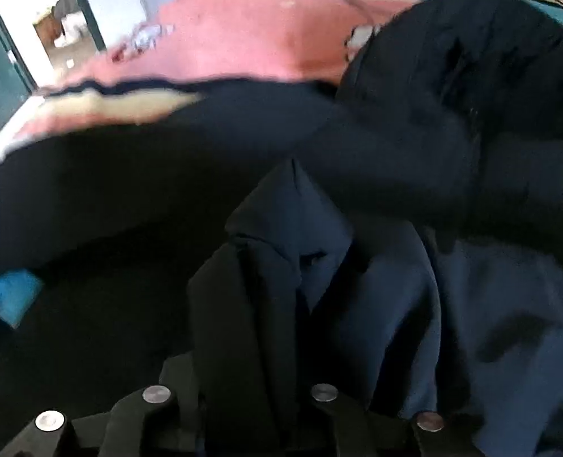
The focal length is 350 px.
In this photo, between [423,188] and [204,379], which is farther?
[423,188]

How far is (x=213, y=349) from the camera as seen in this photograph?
0.261 ft

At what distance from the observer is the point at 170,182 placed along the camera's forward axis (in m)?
0.224

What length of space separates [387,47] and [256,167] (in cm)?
15.7

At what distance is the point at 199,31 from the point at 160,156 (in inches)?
15.46

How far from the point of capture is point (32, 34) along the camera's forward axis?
137.2 centimetres

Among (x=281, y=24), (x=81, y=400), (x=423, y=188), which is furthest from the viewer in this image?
(x=281, y=24)

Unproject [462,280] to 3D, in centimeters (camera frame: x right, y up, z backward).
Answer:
(7.8, -2.1, -13.4)

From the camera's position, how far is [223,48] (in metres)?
0.446

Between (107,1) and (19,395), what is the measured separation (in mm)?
1299

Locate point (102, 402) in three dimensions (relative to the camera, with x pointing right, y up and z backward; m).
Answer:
(-0.089, -0.089, -0.144)

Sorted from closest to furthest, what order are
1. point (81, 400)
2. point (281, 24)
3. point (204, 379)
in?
point (204, 379), point (81, 400), point (281, 24)

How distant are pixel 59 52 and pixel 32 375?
2.554 meters

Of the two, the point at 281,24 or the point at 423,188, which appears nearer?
the point at 423,188

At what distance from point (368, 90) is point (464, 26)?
0.469 ft

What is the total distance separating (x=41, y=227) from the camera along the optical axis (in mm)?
206

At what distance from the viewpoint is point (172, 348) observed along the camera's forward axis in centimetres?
17.1

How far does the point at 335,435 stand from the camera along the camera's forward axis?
0.206 feet

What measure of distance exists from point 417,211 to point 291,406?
18.7 centimetres

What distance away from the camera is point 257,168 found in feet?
0.772

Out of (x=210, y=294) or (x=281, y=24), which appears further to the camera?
(x=281, y=24)

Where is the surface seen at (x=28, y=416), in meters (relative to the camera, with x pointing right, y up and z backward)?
(-0.134, -0.103, -0.131)

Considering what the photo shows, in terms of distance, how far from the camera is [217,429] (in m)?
0.068
